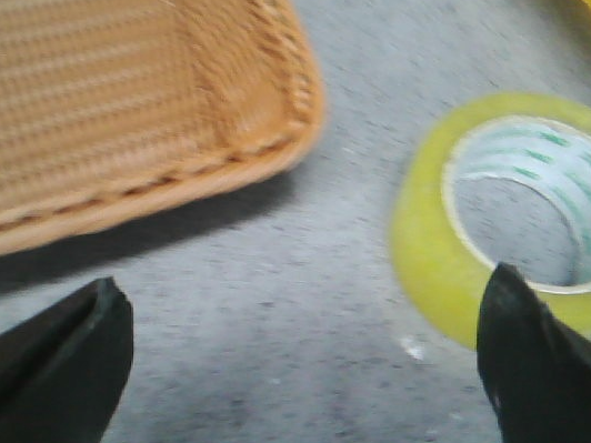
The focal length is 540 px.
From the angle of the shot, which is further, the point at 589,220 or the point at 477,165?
the point at 477,165

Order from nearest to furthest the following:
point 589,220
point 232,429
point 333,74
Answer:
1. point 232,429
2. point 589,220
3. point 333,74

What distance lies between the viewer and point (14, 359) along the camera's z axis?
2.84 inches

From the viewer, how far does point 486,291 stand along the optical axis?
0.10 meters

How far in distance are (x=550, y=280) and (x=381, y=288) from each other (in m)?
0.08

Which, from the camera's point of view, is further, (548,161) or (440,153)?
(548,161)

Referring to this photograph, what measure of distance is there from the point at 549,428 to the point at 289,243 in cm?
18.4

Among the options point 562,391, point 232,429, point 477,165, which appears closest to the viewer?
point 562,391

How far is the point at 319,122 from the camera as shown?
21.2 cm

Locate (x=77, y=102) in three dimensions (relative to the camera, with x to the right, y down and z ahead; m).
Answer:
(-0.110, -0.060, 0.279)

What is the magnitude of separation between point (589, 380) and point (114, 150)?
237mm

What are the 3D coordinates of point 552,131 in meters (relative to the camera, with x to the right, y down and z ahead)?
(0.116, -0.041, 0.241)

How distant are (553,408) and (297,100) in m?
0.16

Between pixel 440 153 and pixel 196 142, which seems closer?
pixel 440 153

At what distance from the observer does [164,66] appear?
0.956 feet

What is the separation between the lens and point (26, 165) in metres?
0.26

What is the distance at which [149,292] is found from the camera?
247mm

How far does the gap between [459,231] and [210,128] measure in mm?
135

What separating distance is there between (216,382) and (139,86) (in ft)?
0.51

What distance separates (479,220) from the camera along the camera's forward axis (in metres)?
0.27

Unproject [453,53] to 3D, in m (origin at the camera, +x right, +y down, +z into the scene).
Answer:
(0.094, -0.100, 0.319)

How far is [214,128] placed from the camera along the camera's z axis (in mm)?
274

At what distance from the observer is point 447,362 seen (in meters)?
0.24
